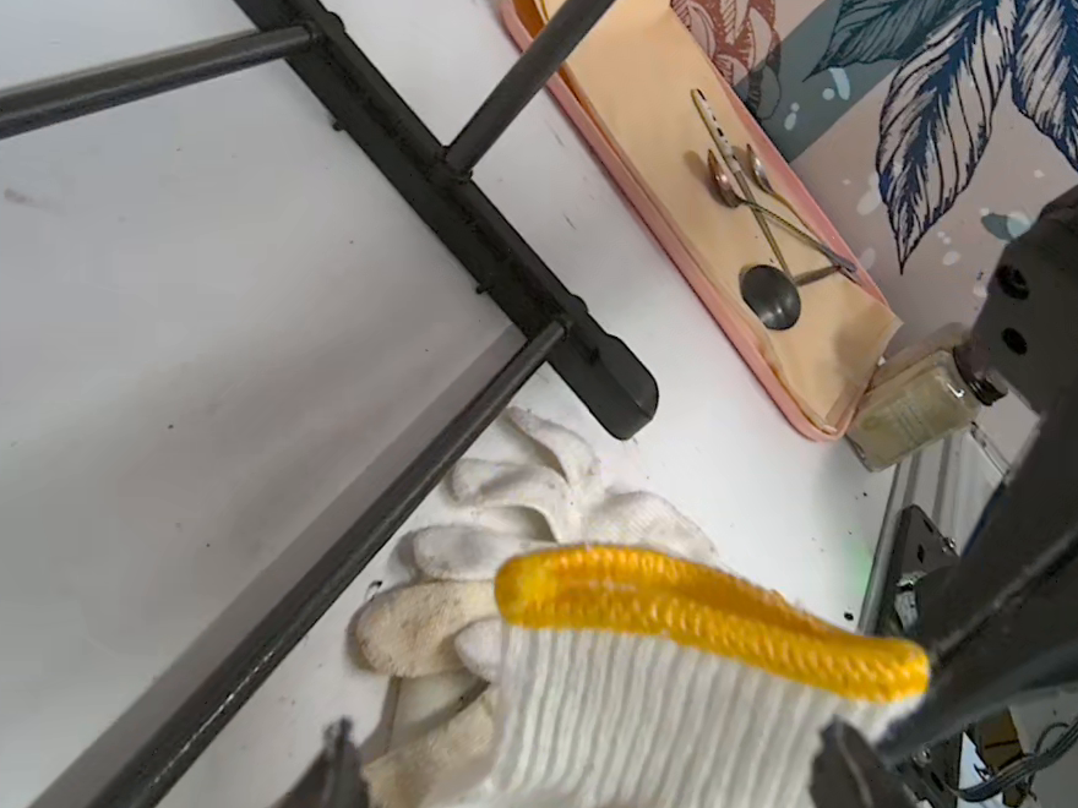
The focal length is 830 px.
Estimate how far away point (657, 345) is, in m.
0.501
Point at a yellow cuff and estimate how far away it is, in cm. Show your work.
Pixel: (711, 612)
Endpoints: (498, 570), (929, 666)
Apparent size = √((929 - 498)² + (666 - 570)²) = 442 px
Real size ≈ 7.4 cm
Distance from the camera = focal length × real size / apparent size = 830 × 7.4 / 442 = 13.9 cm
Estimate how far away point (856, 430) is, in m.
0.596
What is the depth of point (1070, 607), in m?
0.139
